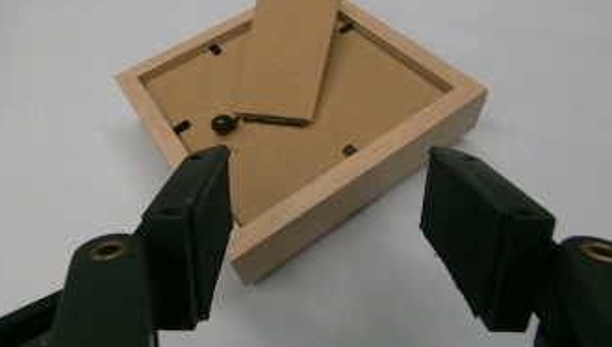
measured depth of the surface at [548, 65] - 21.6 cm.
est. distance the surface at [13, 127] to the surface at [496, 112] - 26.0 cm.
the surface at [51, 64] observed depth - 25.1 cm.
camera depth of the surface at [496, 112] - 20.0 cm.
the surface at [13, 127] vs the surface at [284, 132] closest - The surface at [284, 132].
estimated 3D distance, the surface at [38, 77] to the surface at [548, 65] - 29.8 cm.
